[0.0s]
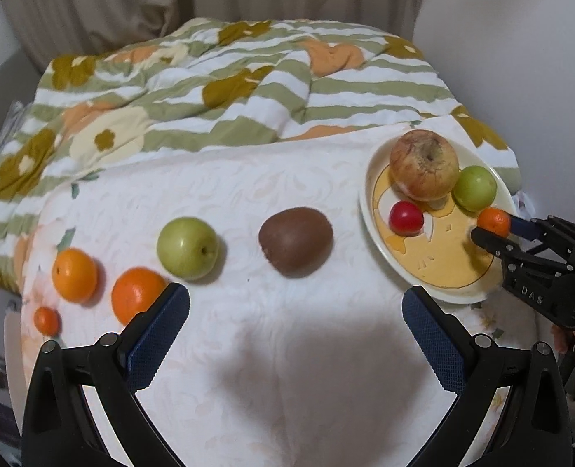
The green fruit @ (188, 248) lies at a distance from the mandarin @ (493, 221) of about 279 millimetres.
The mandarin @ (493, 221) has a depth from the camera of 188 millimetres.
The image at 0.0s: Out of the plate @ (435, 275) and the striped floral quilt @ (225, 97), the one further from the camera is the striped floral quilt.
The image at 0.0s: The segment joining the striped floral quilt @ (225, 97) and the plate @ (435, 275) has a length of 608 millimetres.
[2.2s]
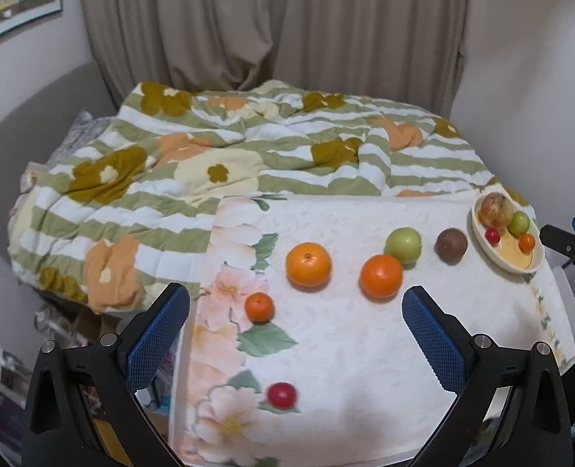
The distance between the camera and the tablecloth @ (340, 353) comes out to 275 millimetres.
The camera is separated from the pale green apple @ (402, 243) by 323 millimetres.
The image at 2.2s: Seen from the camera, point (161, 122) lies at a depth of 859 millimetres.
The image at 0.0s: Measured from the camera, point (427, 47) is 805 millimetres away.
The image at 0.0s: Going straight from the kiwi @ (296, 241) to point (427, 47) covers 1233 millimetres.
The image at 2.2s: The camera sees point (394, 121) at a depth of 1021 millimetres.
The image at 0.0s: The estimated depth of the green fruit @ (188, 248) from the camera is 188 millimetres.
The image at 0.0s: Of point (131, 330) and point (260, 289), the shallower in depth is point (131, 330).
